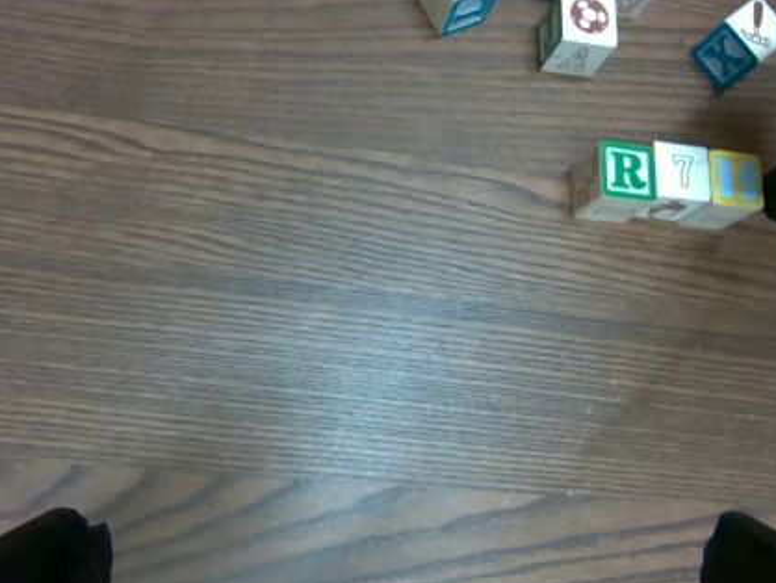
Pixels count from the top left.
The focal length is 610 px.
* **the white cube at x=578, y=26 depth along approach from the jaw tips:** 0.27 m
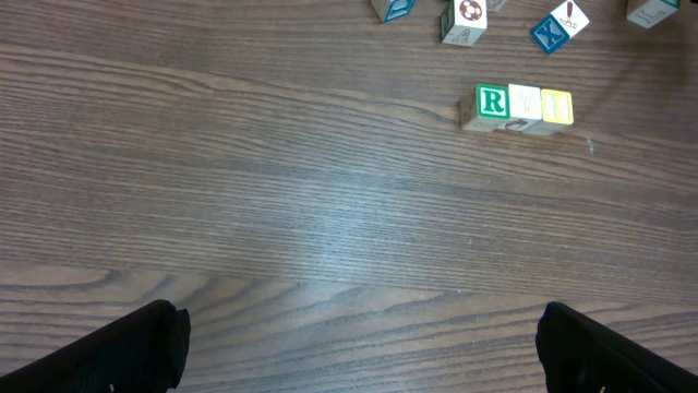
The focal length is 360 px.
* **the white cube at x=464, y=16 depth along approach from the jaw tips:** 0.27 m
